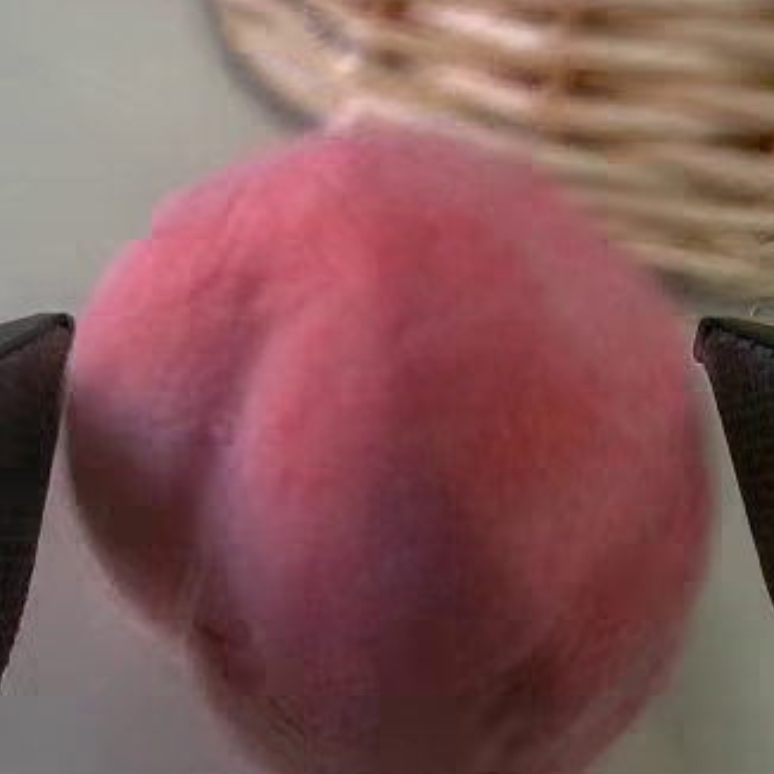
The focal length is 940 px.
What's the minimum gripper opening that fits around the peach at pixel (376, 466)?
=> ~6 cm
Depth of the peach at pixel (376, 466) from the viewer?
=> ~7 cm
